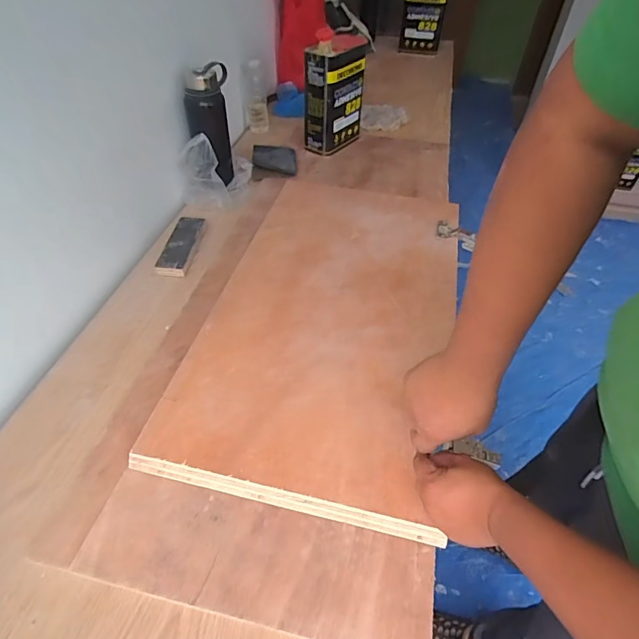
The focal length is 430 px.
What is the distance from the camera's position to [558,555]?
36.0 cm

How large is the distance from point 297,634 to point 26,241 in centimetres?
97.6

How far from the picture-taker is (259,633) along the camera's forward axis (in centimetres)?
44.8

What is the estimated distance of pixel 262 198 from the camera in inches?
39.60

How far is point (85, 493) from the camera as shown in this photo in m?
0.539

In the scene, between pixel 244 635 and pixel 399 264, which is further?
pixel 399 264

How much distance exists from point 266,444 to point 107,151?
2.459 feet

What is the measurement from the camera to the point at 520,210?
334mm

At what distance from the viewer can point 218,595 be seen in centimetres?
46.7

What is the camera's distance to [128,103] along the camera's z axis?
35.58 inches

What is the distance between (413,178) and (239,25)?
63.1cm

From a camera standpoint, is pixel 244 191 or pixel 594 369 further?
pixel 594 369

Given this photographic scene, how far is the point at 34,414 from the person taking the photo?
621mm

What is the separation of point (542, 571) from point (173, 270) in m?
0.729

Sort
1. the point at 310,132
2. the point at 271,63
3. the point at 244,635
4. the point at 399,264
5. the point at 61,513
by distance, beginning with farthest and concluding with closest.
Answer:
the point at 271,63 → the point at 310,132 → the point at 399,264 → the point at 61,513 → the point at 244,635

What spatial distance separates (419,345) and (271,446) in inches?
11.00

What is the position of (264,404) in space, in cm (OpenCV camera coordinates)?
(-7.8, 12.1, 61.4)

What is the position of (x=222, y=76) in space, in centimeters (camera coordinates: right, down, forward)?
(-20.7, -51.9, 92.1)

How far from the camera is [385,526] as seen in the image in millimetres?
515

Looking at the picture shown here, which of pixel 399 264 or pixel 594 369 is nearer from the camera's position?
pixel 399 264

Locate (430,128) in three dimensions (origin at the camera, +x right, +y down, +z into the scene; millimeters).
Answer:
(340, -587, 1327)

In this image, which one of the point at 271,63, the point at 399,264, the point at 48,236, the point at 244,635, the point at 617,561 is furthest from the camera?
the point at 271,63

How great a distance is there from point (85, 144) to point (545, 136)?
0.944 meters
